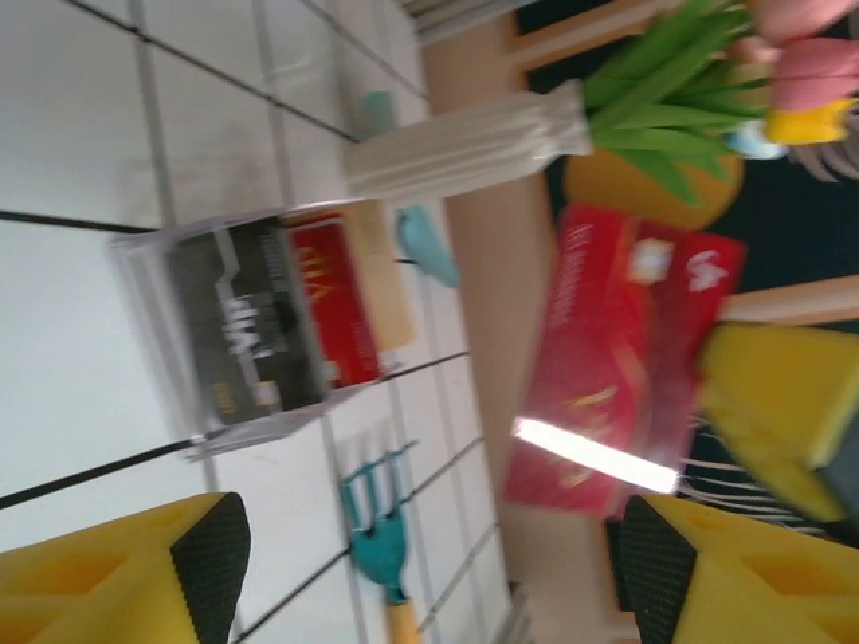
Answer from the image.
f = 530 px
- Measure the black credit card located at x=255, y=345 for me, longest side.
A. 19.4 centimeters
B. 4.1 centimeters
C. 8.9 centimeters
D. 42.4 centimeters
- C
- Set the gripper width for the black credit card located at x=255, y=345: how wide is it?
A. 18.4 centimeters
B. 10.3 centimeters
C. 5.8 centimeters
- C
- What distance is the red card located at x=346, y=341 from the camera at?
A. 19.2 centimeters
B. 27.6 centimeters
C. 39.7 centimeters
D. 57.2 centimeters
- B
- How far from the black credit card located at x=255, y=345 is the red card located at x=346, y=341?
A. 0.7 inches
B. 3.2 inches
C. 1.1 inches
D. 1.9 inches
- D
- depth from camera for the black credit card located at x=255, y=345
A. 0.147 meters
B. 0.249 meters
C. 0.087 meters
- B
